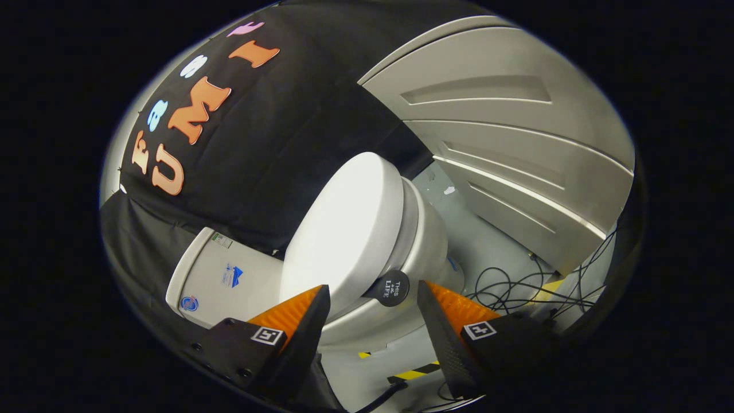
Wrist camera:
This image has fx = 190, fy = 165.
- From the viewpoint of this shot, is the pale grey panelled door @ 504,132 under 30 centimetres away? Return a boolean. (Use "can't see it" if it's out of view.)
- True
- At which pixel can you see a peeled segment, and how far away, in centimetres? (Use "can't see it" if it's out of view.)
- can't see it
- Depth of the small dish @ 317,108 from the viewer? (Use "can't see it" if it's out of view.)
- can't see it
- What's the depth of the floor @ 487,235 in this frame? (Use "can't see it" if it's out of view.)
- 53.1 centimetres.
